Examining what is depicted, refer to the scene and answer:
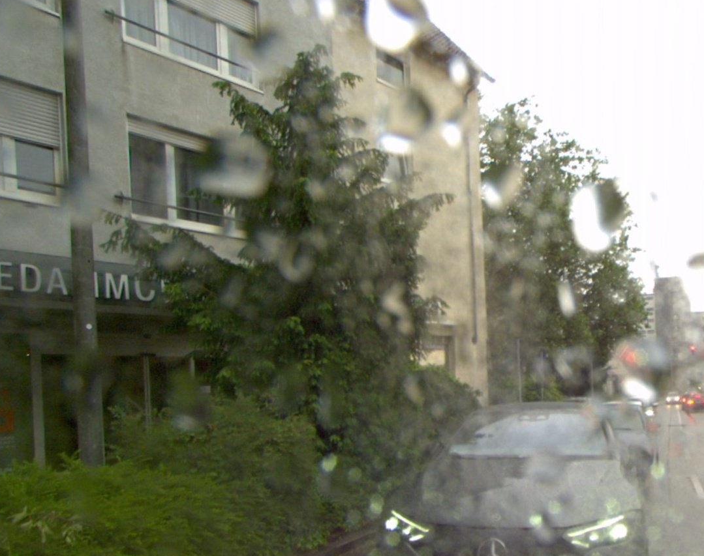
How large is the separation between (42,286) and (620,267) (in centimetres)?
2343

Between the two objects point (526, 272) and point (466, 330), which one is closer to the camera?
point (466, 330)

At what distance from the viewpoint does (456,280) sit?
17.7 m

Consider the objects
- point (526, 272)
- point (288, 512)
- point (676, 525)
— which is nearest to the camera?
point (288, 512)

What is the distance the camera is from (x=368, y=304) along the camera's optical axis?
747cm

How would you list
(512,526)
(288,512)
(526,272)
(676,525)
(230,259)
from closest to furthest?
1. (512,526)
2. (288,512)
3. (676,525)
4. (230,259)
5. (526,272)

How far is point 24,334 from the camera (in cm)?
1117

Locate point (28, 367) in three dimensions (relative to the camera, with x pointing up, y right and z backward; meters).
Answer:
(-1.63, -5.20, -11.53)

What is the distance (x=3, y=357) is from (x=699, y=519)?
11.3 metres

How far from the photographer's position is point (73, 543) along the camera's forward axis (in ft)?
12.7

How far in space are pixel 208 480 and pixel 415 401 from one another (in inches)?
157

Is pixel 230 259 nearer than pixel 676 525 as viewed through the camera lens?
No

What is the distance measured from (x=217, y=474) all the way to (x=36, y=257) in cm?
520

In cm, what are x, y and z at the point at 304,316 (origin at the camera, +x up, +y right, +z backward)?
(-44, -44, -689)

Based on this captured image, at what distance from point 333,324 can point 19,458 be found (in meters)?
6.69

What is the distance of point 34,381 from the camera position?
1151 centimetres

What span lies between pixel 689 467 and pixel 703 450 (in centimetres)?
426

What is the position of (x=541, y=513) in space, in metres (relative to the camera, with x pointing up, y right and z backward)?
(-1.51, 1.23, -3.52)

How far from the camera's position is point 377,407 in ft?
24.2

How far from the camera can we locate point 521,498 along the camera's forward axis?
3.83 meters

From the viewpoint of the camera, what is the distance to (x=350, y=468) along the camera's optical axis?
6.90 m

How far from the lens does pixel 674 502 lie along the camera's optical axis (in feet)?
25.4

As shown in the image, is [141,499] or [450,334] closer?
[141,499]
